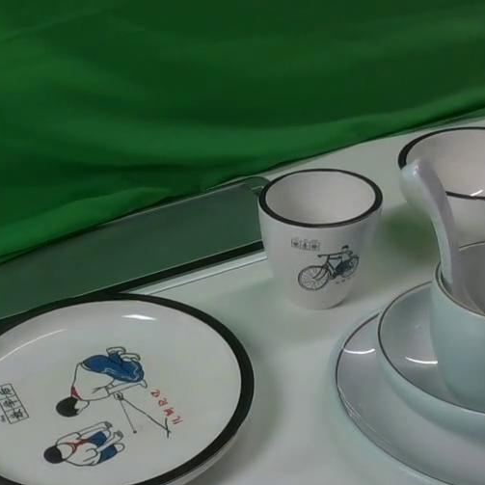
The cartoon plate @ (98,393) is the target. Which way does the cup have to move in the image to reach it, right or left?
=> left
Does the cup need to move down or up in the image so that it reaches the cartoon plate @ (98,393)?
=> down
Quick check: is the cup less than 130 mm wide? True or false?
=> true
